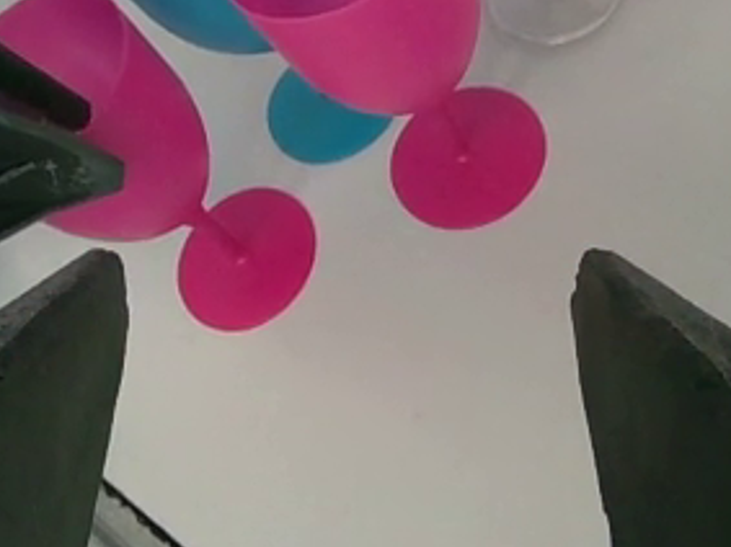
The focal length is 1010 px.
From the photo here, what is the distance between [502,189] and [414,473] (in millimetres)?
130

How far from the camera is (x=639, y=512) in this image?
0.120 metres

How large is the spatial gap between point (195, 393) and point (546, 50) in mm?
232

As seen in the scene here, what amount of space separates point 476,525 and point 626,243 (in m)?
0.129

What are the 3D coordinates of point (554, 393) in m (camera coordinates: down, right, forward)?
(0.047, 0.075, 0.411)

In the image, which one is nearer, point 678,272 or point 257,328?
point 678,272

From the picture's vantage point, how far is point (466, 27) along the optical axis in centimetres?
35.5

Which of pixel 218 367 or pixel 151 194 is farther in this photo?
pixel 218 367

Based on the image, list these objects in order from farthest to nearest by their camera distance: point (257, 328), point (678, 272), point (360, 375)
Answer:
point (257, 328) → point (360, 375) → point (678, 272)

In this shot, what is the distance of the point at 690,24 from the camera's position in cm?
45.2

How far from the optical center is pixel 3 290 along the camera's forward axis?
0.547 metres

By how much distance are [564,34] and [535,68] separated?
22 mm

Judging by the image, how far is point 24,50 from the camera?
38.1cm

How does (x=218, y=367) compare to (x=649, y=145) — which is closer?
(x=649, y=145)

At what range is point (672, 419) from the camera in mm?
107

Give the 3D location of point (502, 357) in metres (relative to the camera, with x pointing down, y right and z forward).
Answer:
(0.034, 0.057, 0.425)

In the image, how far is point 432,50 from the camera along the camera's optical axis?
34.6cm

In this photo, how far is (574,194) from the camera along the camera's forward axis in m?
0.442

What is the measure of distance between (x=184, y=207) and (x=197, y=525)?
0.466ft

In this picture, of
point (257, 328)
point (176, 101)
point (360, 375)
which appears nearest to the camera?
point (176, 101)

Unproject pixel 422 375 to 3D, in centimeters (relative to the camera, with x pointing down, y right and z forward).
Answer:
(4.2, 2.4, 43.6)

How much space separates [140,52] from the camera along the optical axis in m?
0.353

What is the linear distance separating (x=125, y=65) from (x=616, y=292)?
0.256 meters
